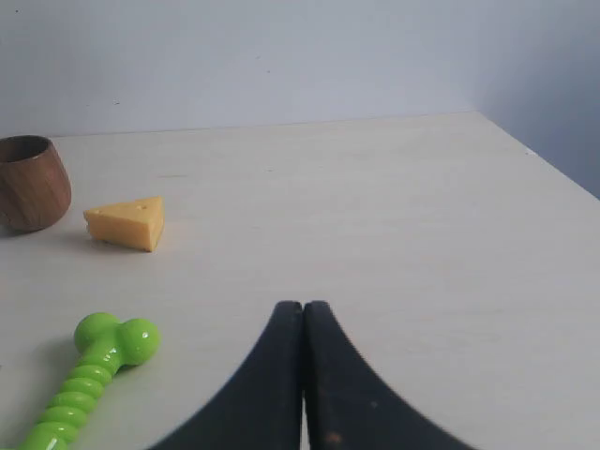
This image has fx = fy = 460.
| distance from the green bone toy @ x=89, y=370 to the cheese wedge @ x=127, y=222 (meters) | 0.16 |
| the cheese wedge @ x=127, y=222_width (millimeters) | 42 |
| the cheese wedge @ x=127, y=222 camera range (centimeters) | 42 |
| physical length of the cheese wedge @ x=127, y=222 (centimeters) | 7 |
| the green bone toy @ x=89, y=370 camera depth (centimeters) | 29 |
